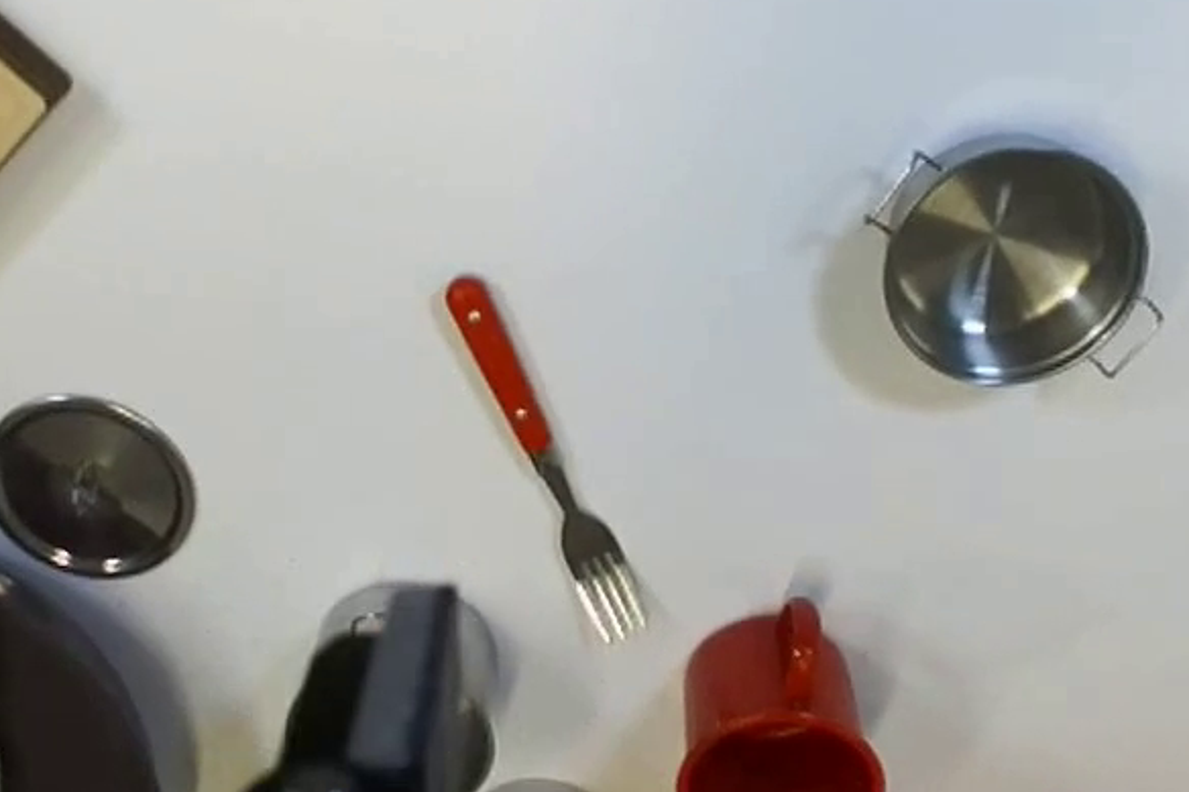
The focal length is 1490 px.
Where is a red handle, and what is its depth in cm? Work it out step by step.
Position in the image: (473, 314)
Opposite edges: (457, 277), (543, 450)
Size in the image = √((543 - 457)² + (450 - 277)²) = 193 px
Real size ≈ 8.6 cm
Distance = focal length · real size / size in the image = 1490 · 8.6 / 193 = 66.4 cm
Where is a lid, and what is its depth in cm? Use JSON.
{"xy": [84, 477], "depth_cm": 69.3}
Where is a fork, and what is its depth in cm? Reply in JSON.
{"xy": [601, 573], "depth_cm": 69.7}
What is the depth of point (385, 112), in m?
0.596
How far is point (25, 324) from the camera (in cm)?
65.3
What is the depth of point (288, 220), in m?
0.621
